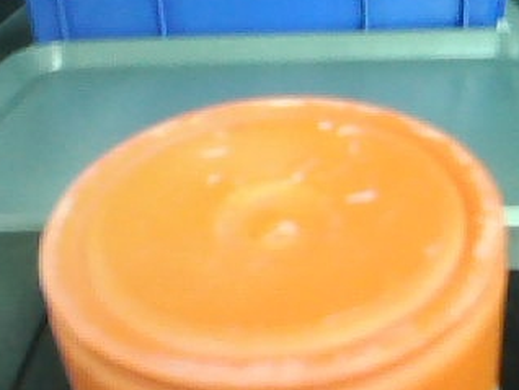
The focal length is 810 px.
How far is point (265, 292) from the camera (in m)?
0.074
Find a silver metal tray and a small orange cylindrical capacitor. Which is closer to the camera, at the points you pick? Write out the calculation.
Silver metal tray: at (255, 70), depth ~ 52.8 cm
Small orange cylindrical capacitor: at (278, 294), depth ~ 7.4 cm
Depths: 7.4 < 52.8
Closer to the camera: small orange cylindrical capacitor
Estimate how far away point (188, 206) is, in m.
0.086
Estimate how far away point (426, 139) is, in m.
0.094
